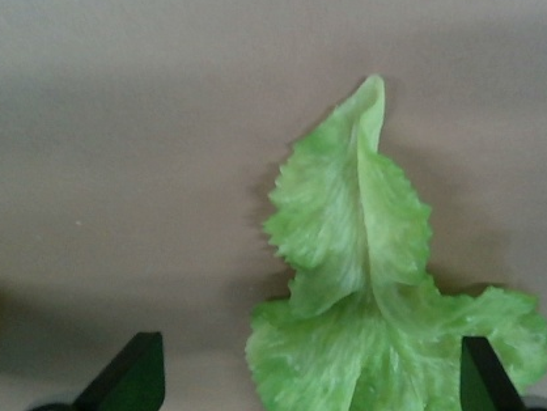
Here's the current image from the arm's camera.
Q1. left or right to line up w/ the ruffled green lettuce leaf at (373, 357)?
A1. Right

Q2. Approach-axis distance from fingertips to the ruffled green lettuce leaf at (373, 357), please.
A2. Roughly 3.5 centimetres

